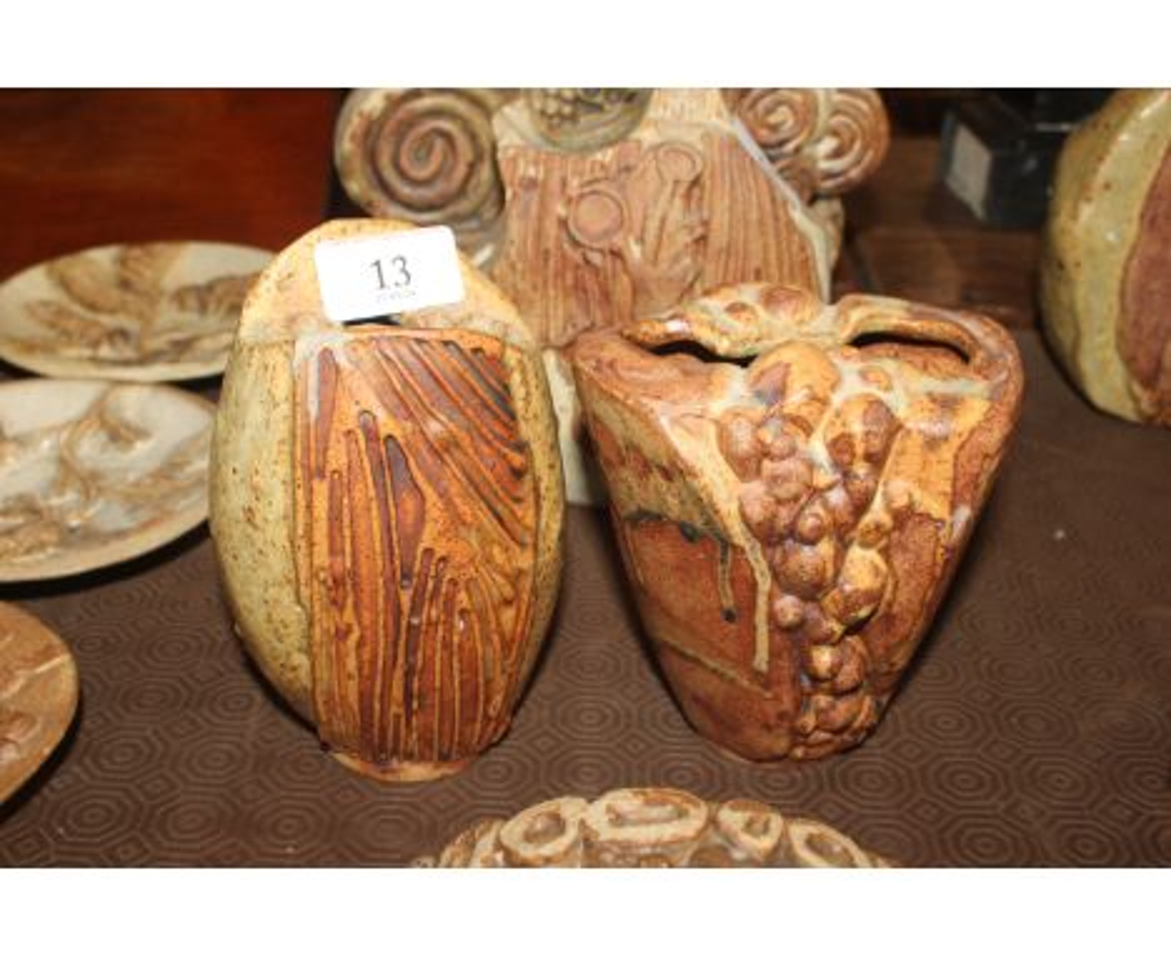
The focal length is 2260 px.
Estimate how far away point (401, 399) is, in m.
0.749
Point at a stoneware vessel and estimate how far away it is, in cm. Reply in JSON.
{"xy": [386, 511], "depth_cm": 75.6}
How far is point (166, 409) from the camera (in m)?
1.005
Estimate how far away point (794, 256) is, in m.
0.945
